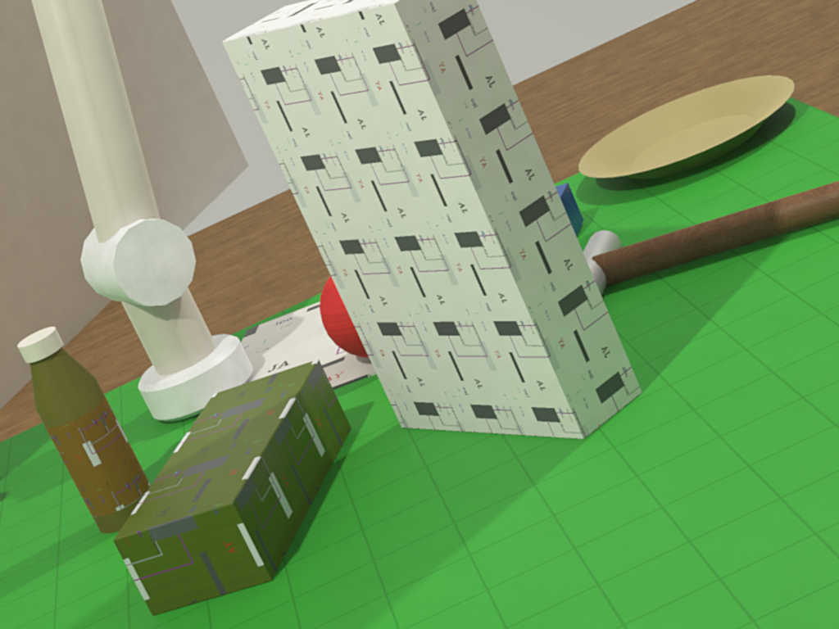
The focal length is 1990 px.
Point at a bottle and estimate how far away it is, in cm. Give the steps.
Position in the image: (84, 431)
Endpoints: (53, 443), (113, 412)
Size in the image = √((113 − 53)² + (443 − 412)²) = 68 px
Real size ≈ 4.8 cm
Distance = focal length × real size ÷ size in the image = 1990 × 4.8 ÷ 68 = 140.5 cm
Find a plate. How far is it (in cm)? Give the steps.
Position in the image: (687, 130)
Endpoints: (583, 174), (793, 90)
Size in the image = √((793 − 583)² + (174 − 90)²) = 226 px
Real size ≈ 19.3 cm
Distance = focal length × real size ÷ size in the image = 1990 × 19.3 ÷ 226 = 169.9 cm
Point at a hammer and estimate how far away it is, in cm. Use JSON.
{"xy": [708, 236], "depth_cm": 145.1}
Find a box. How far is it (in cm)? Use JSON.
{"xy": [234, 490], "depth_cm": 125.2}
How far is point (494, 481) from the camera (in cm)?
125.0
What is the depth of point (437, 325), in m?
1.305
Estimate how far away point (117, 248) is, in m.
1.580
